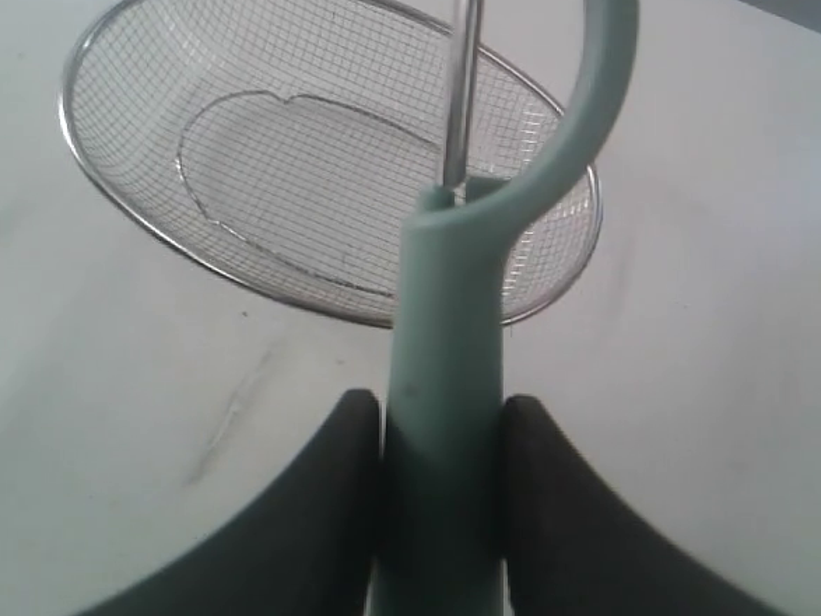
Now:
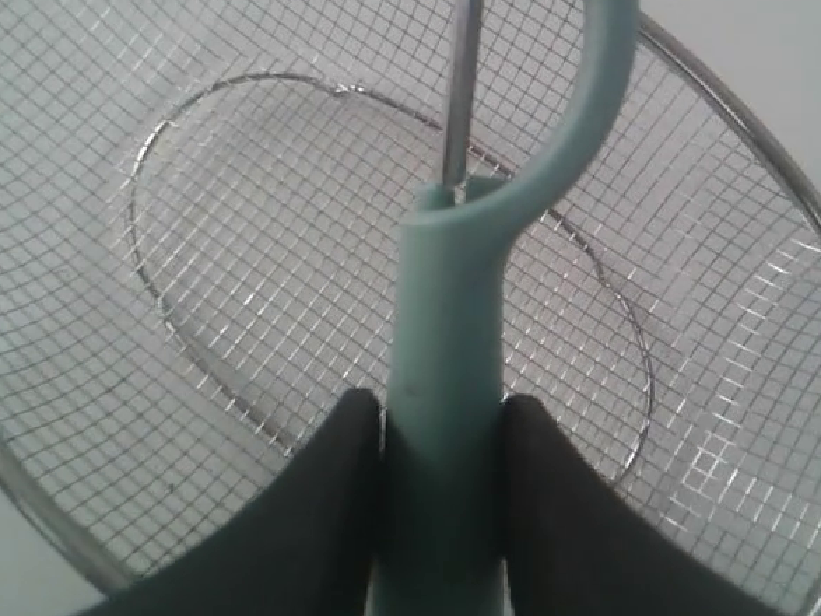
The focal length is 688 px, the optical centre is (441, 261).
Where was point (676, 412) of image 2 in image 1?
hidden
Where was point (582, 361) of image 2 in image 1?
hidden
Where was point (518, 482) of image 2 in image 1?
on the gripper
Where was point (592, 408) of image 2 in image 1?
hidden
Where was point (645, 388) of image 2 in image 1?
hidden
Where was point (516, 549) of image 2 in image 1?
on the gripper
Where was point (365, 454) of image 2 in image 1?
on the gripper
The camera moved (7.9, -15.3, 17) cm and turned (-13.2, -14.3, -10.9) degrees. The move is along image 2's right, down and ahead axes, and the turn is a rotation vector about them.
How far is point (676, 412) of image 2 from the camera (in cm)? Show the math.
Match in image 1: hidden, so can't triangulate
Depth by eye ≈ 23.0 cm
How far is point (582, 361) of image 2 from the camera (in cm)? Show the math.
Match in image 1: hidden, so can't triangulate
Depth by eye ≈ 23.9 cm
